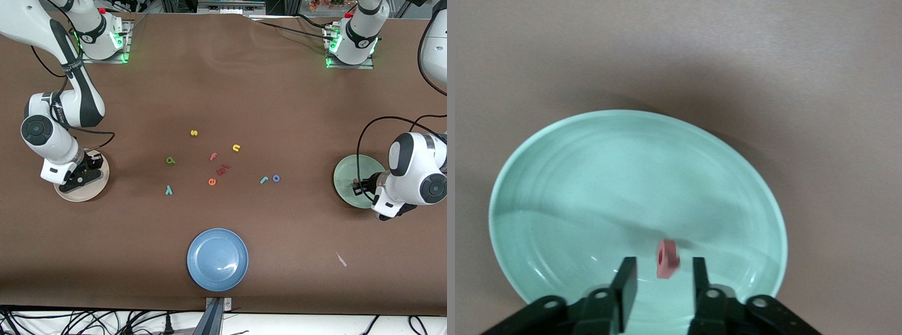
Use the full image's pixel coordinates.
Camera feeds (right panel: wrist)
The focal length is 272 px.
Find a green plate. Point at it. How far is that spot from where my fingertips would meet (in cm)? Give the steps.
Where the fingertips would meet: at (663, 272), depth: about 16.4 cm
Green plate: at (560, 182), depth: about 18.2 cm
Ahead = object depth - fingertip depth = 18.2 - 16.4 = 1.8 cm
Right of the fingertips: about -7.1 cm
Down from the fingertips: about -5.5 cm
Total distance = sqrt(ahead^2 + right^2 + down^2) = sqrt(1.8^2 + (-7.1)^2 + (-5.5)^2) = 9.2 cm
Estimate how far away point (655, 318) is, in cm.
22.2
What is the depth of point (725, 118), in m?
0.167
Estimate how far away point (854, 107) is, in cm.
15.9
